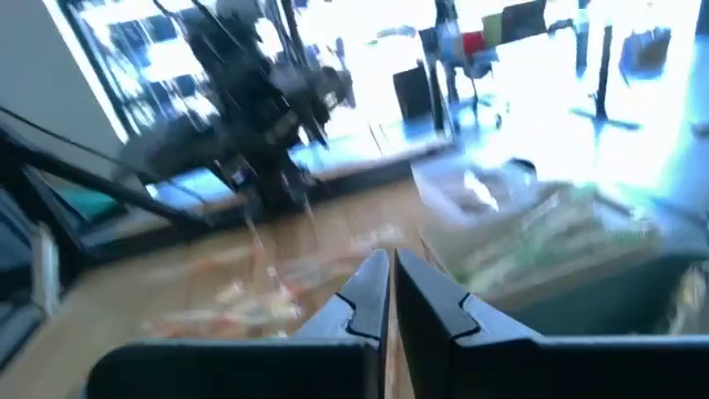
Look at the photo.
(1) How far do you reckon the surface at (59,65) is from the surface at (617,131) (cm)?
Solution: Estimated: 425.2 cm.
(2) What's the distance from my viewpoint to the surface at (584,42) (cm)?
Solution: About 320.5 cm from the camera.
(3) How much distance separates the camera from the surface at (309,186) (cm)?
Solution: The camera is 69.6 cm from the surface at (309,186).
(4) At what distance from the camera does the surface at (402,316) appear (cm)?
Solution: I'd say 9.1 cm.
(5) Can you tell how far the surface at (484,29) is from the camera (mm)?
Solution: Roughly 2124 mm.
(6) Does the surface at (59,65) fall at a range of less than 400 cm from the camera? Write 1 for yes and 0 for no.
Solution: 1
